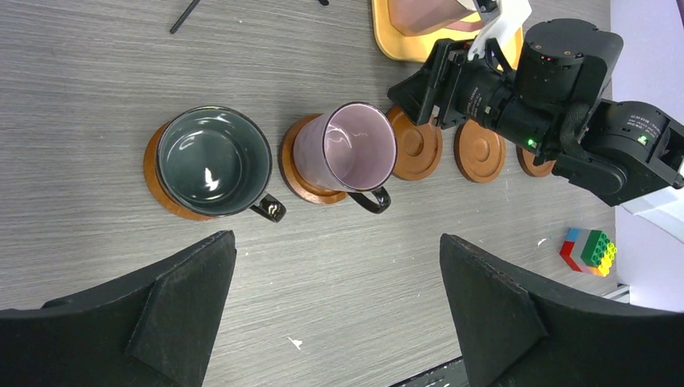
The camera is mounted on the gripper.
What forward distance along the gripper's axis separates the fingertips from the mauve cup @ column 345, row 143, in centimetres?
Approx. 24.3 cm.

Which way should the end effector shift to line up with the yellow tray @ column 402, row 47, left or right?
Right, judging by the image.

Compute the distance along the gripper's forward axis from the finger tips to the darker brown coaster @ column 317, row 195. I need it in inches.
7.3 in forward.

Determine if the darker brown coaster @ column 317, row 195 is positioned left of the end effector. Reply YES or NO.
YES

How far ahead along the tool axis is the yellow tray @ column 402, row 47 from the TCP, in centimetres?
The yellow tray @ column 402, row 47: 38.6 cm.

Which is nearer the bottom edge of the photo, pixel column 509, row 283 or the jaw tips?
Pixel column 509, row 283 is nearer the bottom of the photo than the jaw tips.

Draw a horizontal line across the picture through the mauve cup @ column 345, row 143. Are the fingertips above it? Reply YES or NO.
NO.

